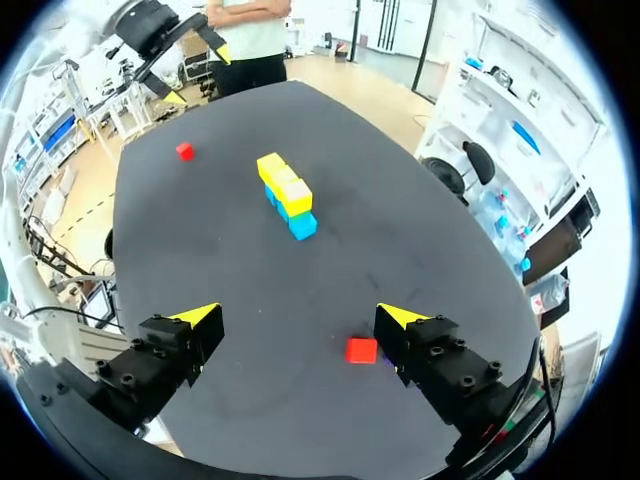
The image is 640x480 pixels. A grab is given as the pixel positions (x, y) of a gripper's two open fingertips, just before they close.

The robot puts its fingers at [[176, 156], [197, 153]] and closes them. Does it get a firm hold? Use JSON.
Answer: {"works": true}

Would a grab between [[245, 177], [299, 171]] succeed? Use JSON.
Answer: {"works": true}

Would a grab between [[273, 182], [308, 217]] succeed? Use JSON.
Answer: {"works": false, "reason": "finger_hits_object"}

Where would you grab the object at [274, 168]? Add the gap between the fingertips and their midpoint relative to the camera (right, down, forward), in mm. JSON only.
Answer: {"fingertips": [[258, 204], [311, 184]], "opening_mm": 79, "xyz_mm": [-27, -52, 283]}

